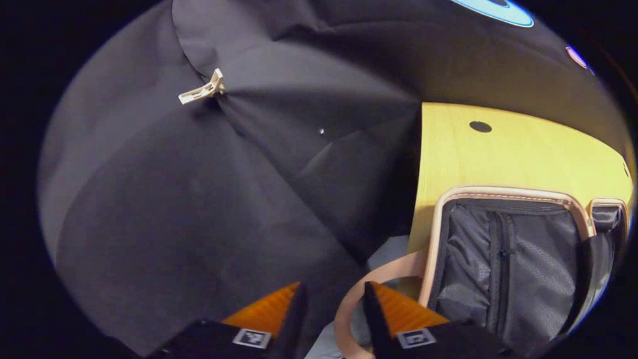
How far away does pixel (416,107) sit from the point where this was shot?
45.6 centimetres, roughly.
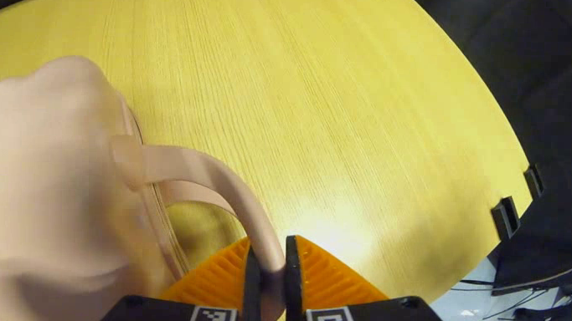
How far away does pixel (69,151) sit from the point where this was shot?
12.1 centimetres, roughly.
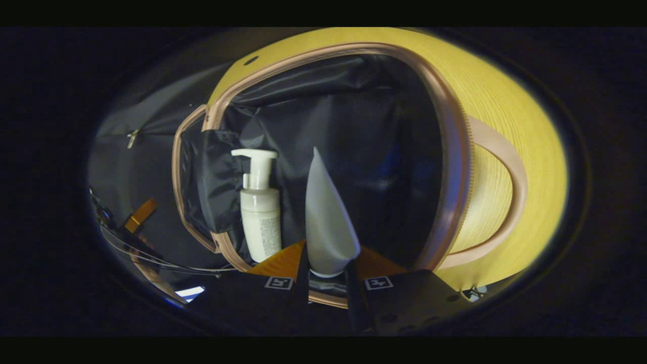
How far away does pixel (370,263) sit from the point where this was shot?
10.2 centimetres, roughly.
